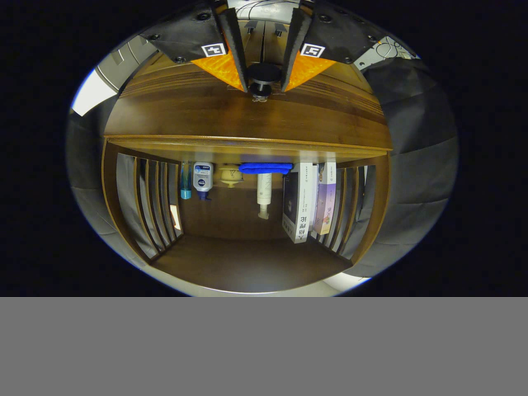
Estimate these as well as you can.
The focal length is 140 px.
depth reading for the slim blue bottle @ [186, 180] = 0.36m
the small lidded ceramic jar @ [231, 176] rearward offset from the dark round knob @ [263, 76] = 0.26m
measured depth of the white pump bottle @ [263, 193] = 0.37m
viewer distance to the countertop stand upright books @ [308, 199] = 0.29m
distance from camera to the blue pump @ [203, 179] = 0.37m
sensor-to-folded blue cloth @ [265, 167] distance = 0.33m
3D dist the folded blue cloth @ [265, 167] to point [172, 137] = 0.24m
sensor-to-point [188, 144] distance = 0.14m
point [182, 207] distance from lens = 0.41m
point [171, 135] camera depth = 0.13m
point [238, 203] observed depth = 0.44m
